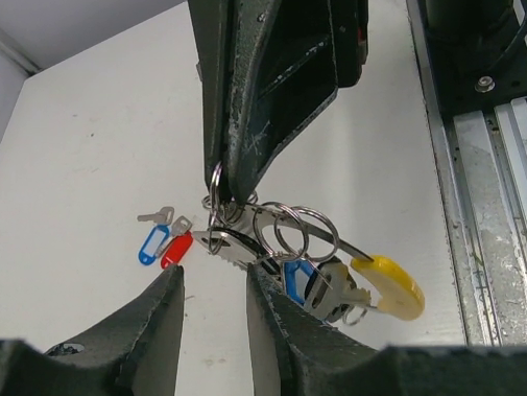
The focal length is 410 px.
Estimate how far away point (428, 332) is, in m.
0.29
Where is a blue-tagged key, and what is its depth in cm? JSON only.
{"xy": [159, 234], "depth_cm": 45.5}
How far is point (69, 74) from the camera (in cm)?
74.1
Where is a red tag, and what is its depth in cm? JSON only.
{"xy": [182, 242], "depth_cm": 43.5}
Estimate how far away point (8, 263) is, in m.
0.58
